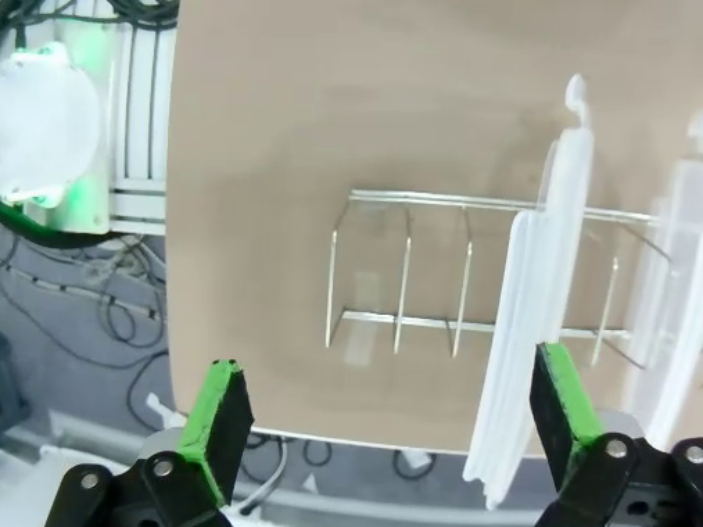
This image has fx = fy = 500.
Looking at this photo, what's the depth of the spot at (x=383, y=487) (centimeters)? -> 144.1 centimeters
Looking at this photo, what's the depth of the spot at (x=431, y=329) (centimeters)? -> 36.2 centimeters
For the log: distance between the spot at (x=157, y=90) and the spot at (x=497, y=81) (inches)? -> 13.5 inches
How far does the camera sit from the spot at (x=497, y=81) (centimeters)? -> 31.5 centimeters
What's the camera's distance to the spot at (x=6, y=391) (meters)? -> 1.466 meters
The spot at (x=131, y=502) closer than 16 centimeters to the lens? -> Yes
